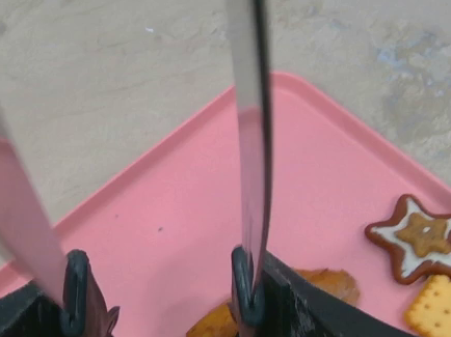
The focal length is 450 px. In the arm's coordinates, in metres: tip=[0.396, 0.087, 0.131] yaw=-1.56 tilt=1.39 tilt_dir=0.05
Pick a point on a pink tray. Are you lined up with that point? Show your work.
Pink tray: pixel (154, 226)
Going straight down, the gripper lands at: (213, 326)
Gap right in the image ≈ -0.035 m
Gap up in the image ≈ 0.065 m
Image right, in the arm's axes = (cos(yaw), sin(yaw)) = (cos(-1.56), sin(-1.56)) = (0.011, -1.000)
Image up, in the arm's axes = (-sin(yaw), cos(yaw)) = (1.000, 0.011)
Move = gap right × image right + gap up × image up = -0.035 × (0.011, -1.000) + 0.065 × (1.000, 0.011) = (0.065, 0.036) m
New position = tip + move = (0.396, 0.087) + (0.065, 0.036) = (0.461, 0.123) m
Distance to move = √(0.065² + 0.036²) = 0.074 m
Lined up (within 0.02 m)? 0.074 ≥ 0.02, so no
